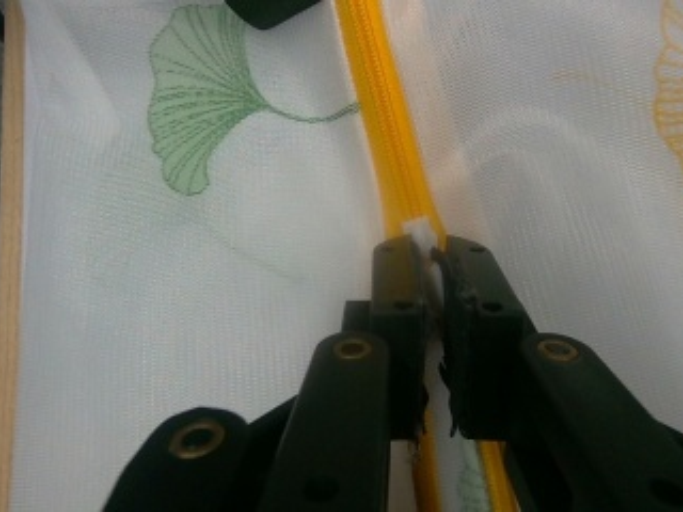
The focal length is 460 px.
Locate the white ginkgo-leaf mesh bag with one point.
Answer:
(592, 161)

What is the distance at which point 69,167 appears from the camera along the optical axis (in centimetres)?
12.8

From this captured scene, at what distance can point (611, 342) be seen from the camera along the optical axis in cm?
11.1

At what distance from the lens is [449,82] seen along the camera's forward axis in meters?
0.13

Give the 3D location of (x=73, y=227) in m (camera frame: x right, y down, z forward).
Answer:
(-0.068, -0.007, 0.124)

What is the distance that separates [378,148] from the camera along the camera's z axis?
10.7 cm

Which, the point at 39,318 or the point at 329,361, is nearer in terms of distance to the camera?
the point at 329,361

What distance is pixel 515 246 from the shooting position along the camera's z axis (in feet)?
0.37

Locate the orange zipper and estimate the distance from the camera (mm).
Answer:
(383, 137), 108 mm

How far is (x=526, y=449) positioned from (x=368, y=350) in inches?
1.13

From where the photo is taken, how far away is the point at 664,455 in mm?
48

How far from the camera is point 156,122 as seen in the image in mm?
130

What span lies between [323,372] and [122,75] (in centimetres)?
11.3

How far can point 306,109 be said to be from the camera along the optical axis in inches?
5.08

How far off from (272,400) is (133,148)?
0.255 ft

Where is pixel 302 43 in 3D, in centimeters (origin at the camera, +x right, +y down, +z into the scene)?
(-1.1, -6.0, 13.3)

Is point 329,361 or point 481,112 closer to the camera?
point 329,361

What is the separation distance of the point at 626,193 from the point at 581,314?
0.04 m

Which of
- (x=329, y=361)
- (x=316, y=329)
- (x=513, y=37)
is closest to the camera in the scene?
(x=329, y=361)
